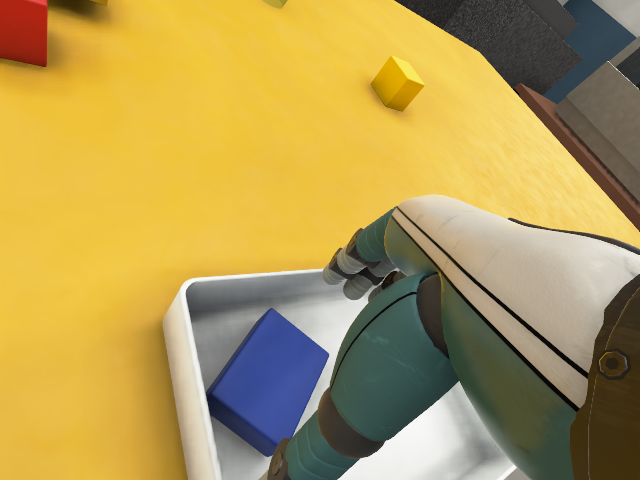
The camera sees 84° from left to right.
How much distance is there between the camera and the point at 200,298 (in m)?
0.21

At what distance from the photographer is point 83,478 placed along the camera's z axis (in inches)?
6.25

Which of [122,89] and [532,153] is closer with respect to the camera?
[122,89]

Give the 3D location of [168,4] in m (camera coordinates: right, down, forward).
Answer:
(-0.179, -0.279, 0.421)

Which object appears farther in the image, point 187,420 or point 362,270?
point 362,270

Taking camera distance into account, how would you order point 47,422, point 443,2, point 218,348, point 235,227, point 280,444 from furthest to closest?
point 443,2, point 235,227, point 218,348, point 47,422, point 280,444

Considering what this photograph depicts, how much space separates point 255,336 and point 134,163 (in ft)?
0.54

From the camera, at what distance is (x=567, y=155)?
4.176 feet

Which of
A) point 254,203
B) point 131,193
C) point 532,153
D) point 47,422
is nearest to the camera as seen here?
point 47,422

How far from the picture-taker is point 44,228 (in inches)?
8.23

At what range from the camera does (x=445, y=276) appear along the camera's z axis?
83mm

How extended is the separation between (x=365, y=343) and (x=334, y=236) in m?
0.25

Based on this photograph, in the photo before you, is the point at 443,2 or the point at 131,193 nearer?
the point at 131,193

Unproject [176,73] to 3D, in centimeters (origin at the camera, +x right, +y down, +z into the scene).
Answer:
(-14.3, -16.6, 35.6)

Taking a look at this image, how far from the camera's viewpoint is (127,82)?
1.025ft

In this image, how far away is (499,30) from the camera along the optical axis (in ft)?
10.69

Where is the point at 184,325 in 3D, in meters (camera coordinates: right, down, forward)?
(-0.067, 0.043, 0.177)

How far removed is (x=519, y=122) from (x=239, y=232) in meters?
1.18

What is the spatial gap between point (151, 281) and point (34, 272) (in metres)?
0.06

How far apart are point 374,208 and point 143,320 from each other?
273 mm

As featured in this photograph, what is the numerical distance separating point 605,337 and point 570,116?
422.2cm

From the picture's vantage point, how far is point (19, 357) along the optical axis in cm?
17.0

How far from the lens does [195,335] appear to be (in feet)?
0.71
